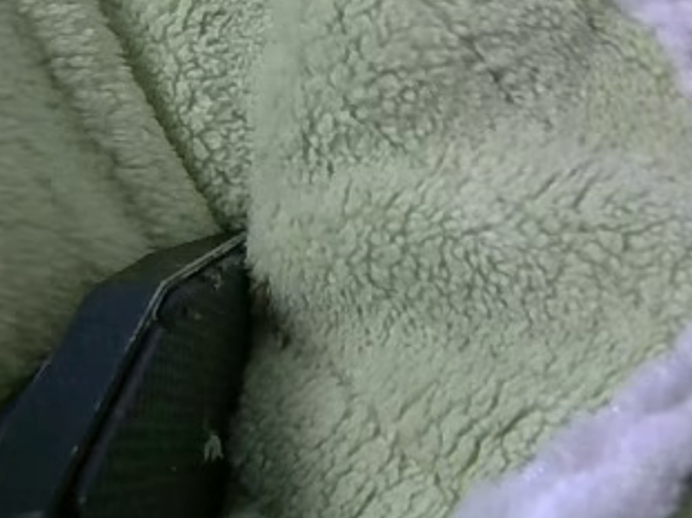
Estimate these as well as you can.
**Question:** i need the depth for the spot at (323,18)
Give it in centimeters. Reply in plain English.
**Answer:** The depth of the spot at (323,18) is 9.2 cm.

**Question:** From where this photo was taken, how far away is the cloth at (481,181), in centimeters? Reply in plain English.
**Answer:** The camera sees the cloth at (481,181) at a depth of 8.4 cm.

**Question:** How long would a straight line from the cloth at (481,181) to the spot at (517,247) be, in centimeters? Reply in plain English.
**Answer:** Straight-line distance, the cloth at (481,181) to the spot at (517,247): 0.8 cm.

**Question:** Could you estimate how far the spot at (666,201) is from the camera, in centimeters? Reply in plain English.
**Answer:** The estimated depth of the spot at (666,201) from the camera is 8.1 cm.

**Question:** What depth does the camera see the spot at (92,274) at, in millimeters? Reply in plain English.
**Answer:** From the lens, the spot at (92,274) is about 87 mm away.

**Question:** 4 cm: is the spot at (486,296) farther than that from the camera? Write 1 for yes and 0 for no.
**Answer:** 1

